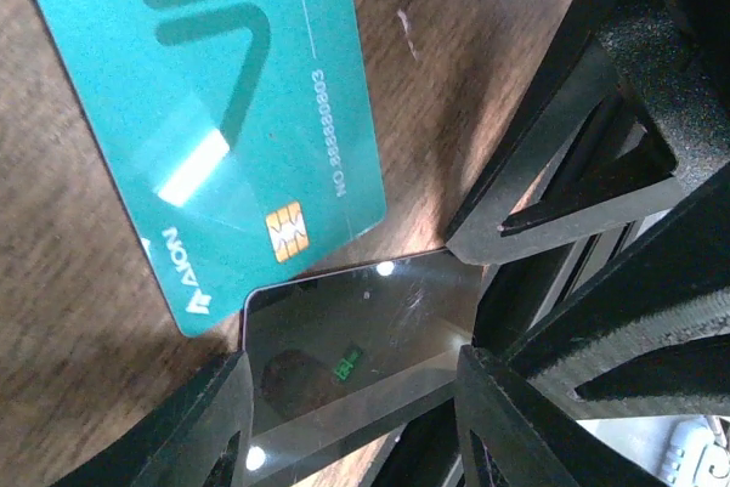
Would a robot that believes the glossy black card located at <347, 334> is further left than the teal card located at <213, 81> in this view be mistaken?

Yes.

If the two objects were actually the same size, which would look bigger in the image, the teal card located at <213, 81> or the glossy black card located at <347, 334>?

The teal card.

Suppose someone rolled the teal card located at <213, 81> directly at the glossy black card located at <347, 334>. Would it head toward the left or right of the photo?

Right.

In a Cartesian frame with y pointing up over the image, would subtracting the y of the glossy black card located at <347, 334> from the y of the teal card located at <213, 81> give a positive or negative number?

Positive.

